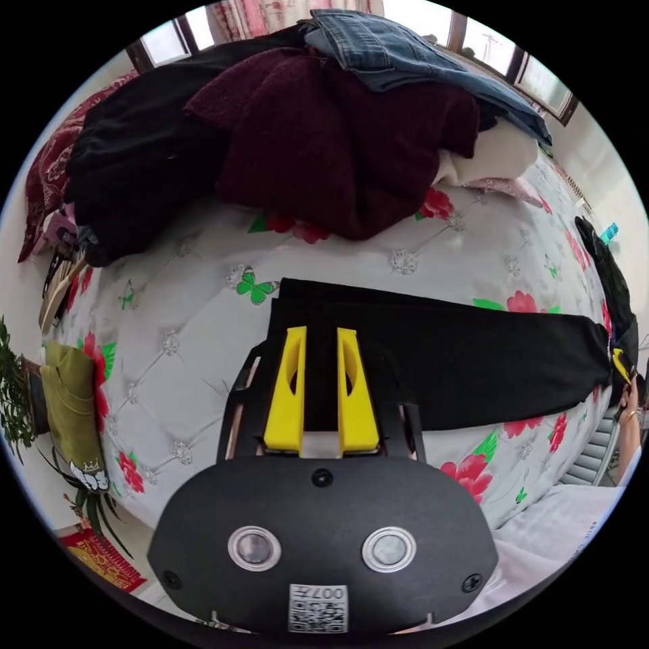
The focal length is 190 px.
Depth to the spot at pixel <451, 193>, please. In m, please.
I'd estimate 0.217 meters.
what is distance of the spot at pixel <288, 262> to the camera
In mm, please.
The camera is 202 millimeters from the spot at pixel <288, 262>.
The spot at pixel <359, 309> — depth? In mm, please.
190 millimeters.
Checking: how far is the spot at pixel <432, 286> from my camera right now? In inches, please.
Somewhere near 7.5 inches.
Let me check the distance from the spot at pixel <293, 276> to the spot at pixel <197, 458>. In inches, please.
9.8 inches or so.
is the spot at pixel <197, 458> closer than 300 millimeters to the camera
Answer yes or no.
Yes.
